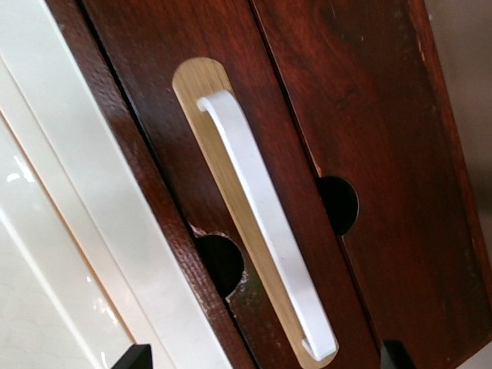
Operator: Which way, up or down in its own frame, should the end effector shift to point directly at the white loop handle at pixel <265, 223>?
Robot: up
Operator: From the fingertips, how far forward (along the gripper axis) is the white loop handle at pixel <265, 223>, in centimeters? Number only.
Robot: 4.4
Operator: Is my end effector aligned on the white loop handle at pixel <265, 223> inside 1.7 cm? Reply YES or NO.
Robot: NO.
